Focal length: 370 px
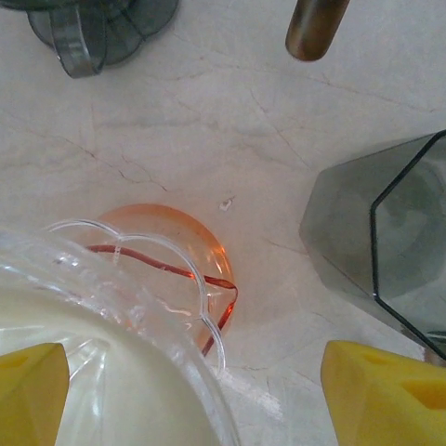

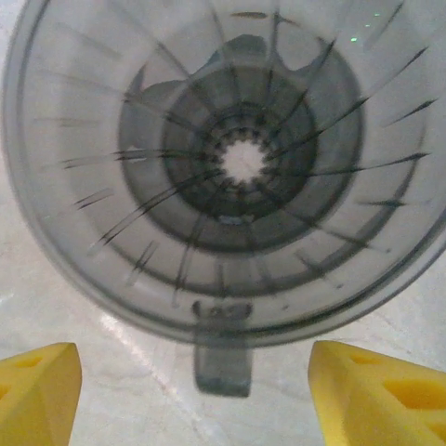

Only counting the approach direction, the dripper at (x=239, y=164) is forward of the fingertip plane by 8.3 cm.
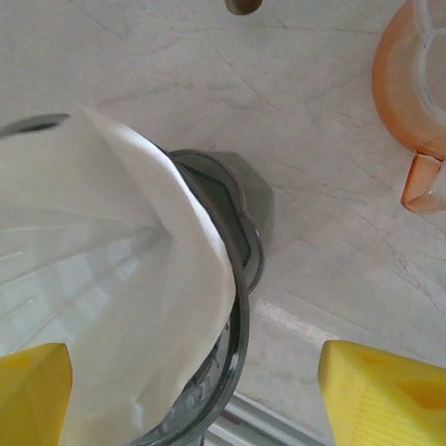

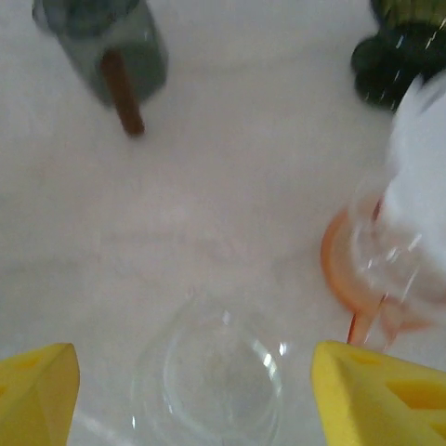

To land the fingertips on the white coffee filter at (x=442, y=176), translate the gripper 8.5 cm to the right, 3.3 cm up and 5.0 cm forward.
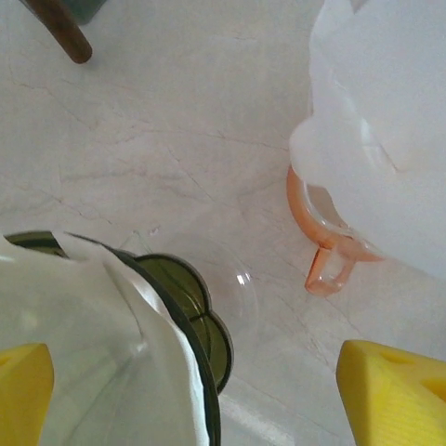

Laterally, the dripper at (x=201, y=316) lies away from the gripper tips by 0.5 cm to the right.
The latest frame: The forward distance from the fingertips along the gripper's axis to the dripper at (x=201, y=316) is 6.5 cm.
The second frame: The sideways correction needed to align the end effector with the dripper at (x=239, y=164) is 2.1 cm to the right.
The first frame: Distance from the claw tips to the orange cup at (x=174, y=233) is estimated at 13.7 cm.
